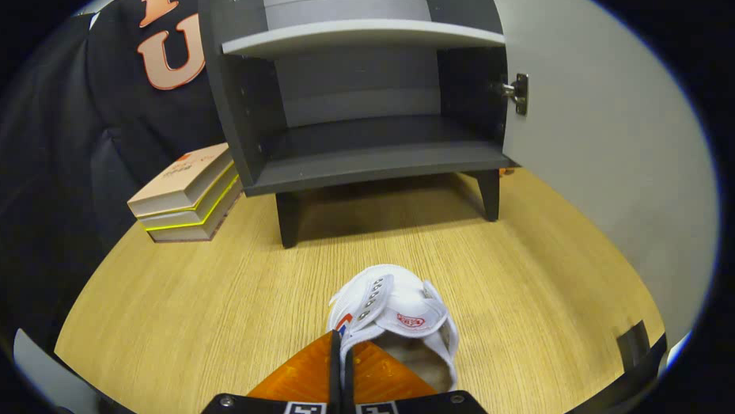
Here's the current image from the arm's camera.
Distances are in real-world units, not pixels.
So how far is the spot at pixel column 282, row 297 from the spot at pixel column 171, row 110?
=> 80.7cm
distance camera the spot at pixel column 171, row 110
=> 61.3cm
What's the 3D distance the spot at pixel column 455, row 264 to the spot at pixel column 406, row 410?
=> 24.3cm
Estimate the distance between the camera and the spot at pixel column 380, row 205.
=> 40.4cm
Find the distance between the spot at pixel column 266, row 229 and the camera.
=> 37.8cm
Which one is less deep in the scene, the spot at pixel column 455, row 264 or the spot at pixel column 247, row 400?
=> the spot at pixel column 247, row 400
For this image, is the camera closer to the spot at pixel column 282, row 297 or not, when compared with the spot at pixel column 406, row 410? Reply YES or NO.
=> NO
